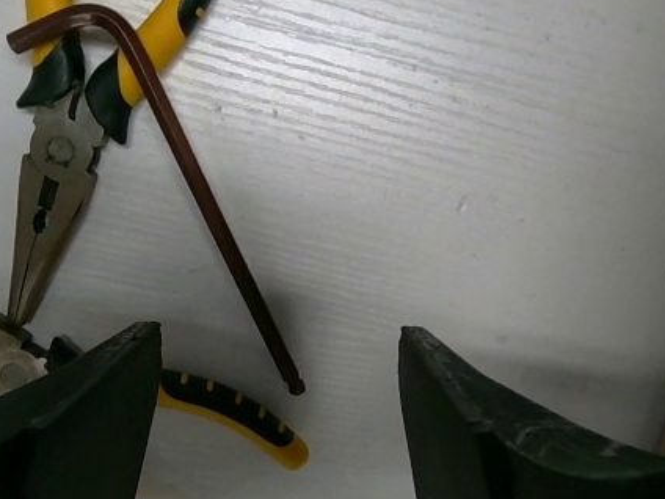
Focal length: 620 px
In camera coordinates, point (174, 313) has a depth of 211 millimeters.
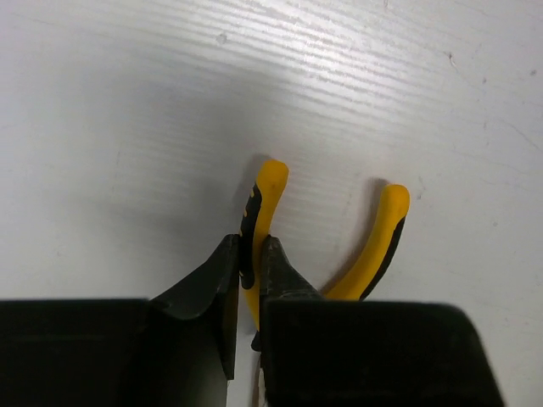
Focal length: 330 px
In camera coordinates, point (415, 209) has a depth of 156 millimeters.
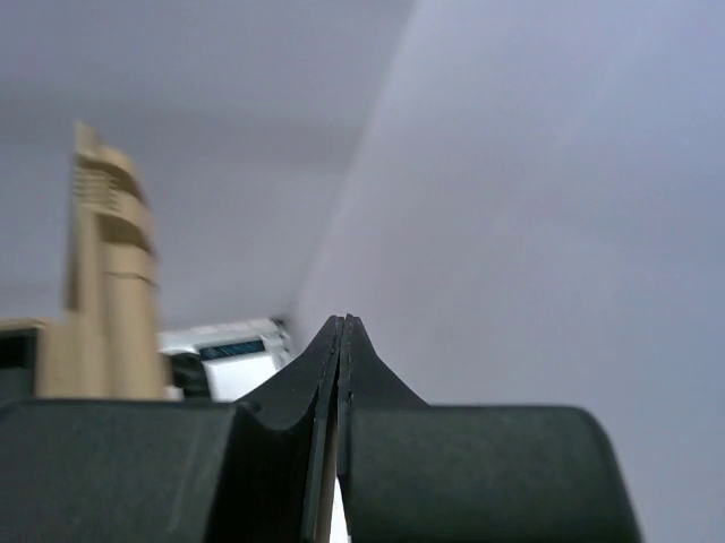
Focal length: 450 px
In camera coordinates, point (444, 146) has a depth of 451 millimeters.
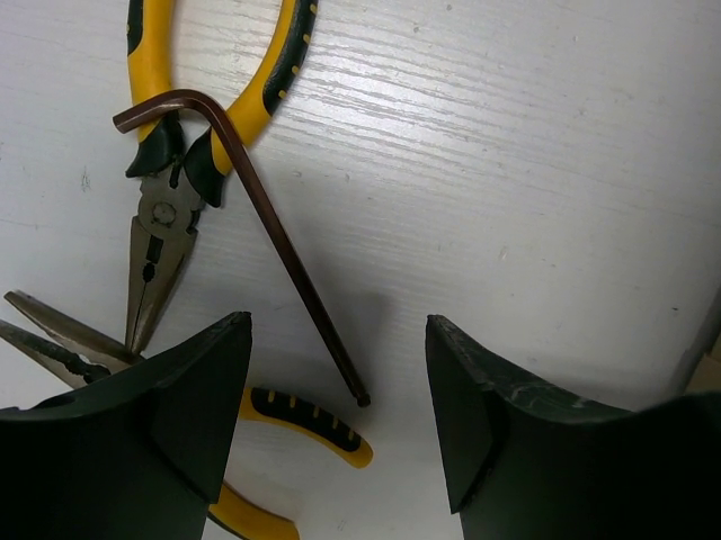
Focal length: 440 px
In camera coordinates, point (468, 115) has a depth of 170 millimeters.
